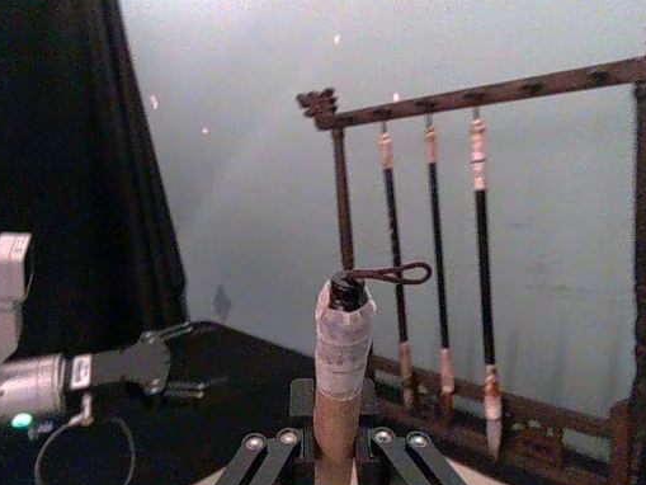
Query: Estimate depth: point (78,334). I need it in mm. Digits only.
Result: 1000
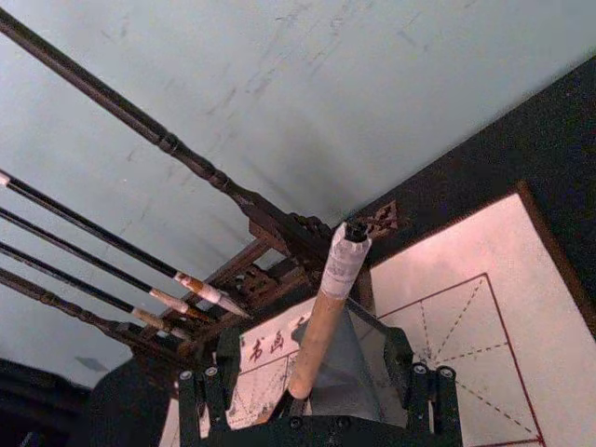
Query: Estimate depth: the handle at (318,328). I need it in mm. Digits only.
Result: 173
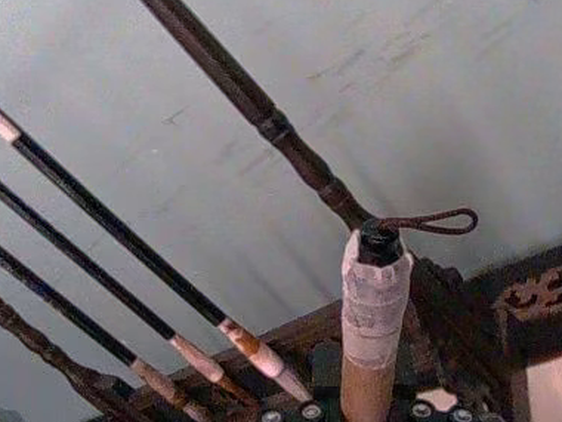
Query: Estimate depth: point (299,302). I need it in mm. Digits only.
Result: 504
